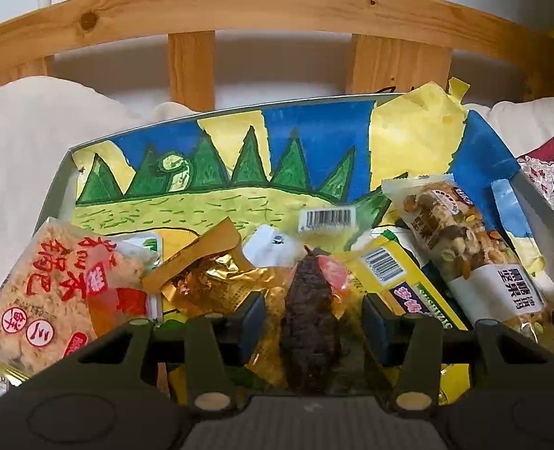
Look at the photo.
what is distance of the surface at (403,419) to the camera
Use a full sentence.
Answer: Measured from the camera, the surface at (403,419) is 0.053 m away.
Give the range difference of the surface at (404,72) relative to the dark snack @ (309,314). Use a full sentence.
Answer: Taking the dark snack @ (309,314) as the reference, the surface at (404,72) is farther away by 0.183 m.
How far is the surface at (379,152) from where the picture was taken? Use a full sentence.
Answer: Measured from the camera, the surface at (379,152) is 0.272 m away.
How far is the surface at (427,419) away from the dark snack @ (309,314)? Use a full sentence.
Answer: From the surface at (427,419) to the dark snack @ (309,314) it is 0.091 m.
From where this photo was taken, how far away is the surface at (29,186)? Use a full sentence.
Answer: The surface at (29,186) appears at a camera distance of 0.243 m.
